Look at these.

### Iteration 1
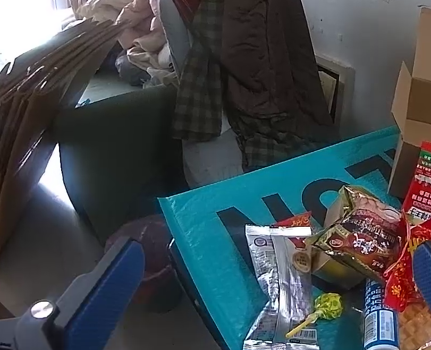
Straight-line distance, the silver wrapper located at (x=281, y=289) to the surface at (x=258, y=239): 5.7 cm.
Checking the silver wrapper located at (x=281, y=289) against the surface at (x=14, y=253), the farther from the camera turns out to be the surface at (x=14, y=253).
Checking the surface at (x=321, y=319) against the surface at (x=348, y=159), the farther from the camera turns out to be the surface at (x=348, y=159).

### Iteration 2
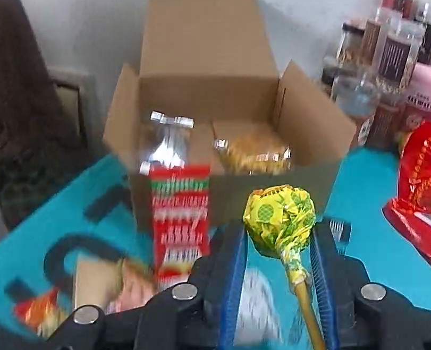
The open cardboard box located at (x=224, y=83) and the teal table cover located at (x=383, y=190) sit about 30.1 cm from each other.
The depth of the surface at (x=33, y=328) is 22.8 cm.
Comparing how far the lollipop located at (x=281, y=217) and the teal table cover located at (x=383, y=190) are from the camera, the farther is the teal table cover.
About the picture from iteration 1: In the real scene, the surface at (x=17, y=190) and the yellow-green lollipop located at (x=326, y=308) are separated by 105.3 cm, point to point.
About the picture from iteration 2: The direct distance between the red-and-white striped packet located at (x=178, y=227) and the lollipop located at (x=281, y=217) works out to 21.0 cm.
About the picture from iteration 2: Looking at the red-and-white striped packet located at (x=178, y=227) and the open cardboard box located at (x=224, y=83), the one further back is the open cardboard box.
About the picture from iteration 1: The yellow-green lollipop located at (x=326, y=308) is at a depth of 26.8 cm.
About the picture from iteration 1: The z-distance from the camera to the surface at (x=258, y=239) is 31.1 cm.
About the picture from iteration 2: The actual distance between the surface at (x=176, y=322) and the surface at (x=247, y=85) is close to 48.5 cm.
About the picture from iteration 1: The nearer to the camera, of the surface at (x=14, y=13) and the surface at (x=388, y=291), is the surface at (x=388, y=291).
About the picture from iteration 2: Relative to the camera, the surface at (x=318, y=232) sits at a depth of 10.7 cm.
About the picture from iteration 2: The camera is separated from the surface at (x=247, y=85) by 51.8 cm.
